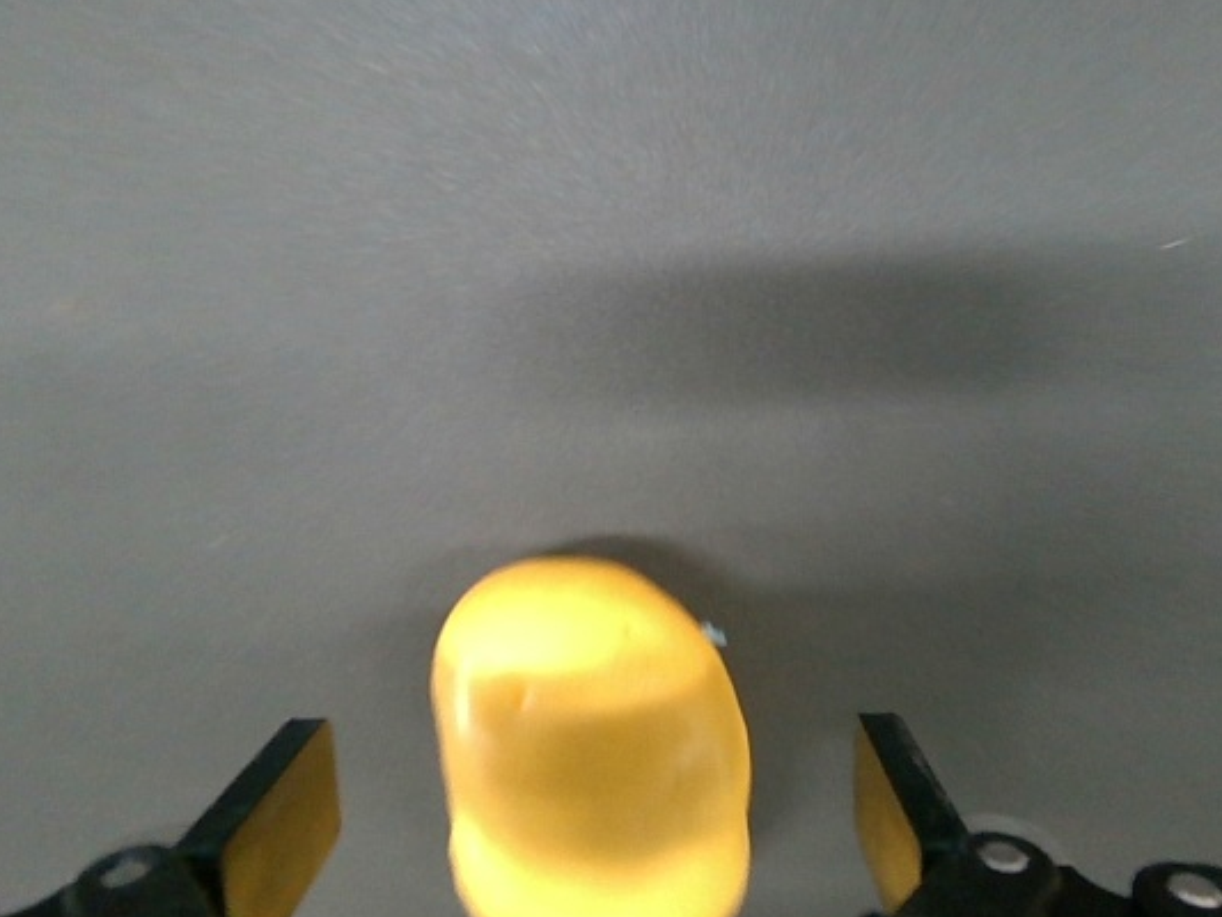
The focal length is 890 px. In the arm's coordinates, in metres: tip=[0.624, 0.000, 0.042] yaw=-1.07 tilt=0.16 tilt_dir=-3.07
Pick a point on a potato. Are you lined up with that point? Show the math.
Potato: at (590, 762)
Spot straight below the gripper: (601, 758)
Error right in the picture ≈ -0.002 m
Error up in the picture ≈ -0.001 m
Picture right, in the arm's axes = (cos(yaw), sin(yaw)) = (cos(-1.07), sin(-1.07)) = (0.480, -0.877)
Picture up, in the arm's axes = (-sin(yaw), cos(yaw)) = (0.877, 0.480)
Move = error right · picture right + error up · picture up = -0.002 · (0.480, -0.877) + (-0.001) · (0.877, 0.480) = (-0.002, 0.001) m
Goal = tip + move = (0.624, 0.000) + (-0.002, 0.001) = (0.622, 0.001) m
Length of the move = √((-0.002)² + 0.001²) = 0.002 m
Lined up (within 0.02 m)? 0.002 < 0.02, so yes
